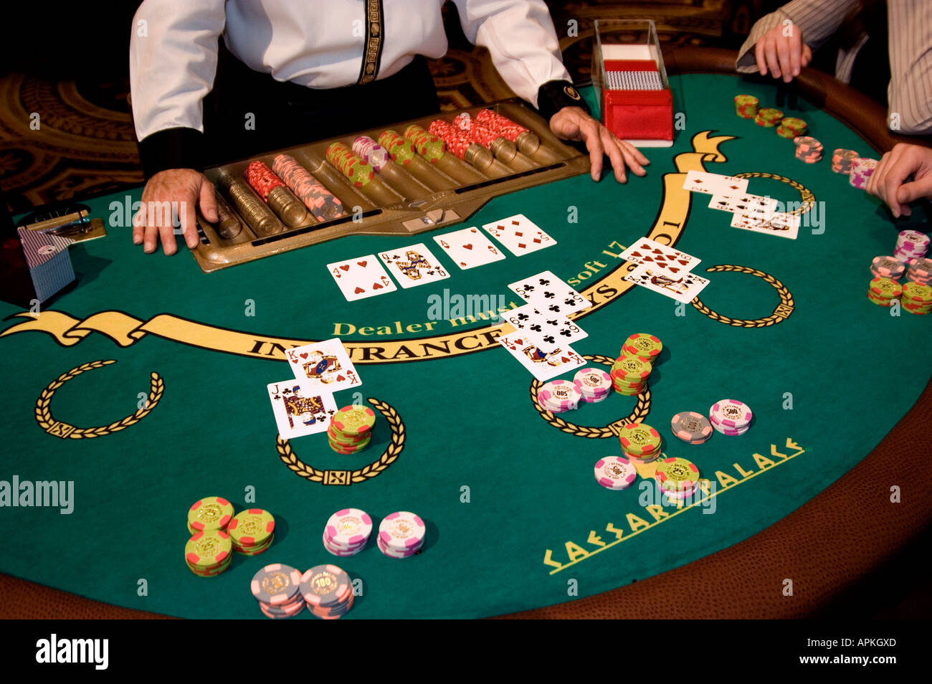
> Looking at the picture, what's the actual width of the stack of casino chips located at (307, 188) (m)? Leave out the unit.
0.03
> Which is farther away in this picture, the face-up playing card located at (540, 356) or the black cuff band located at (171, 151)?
black cuff band
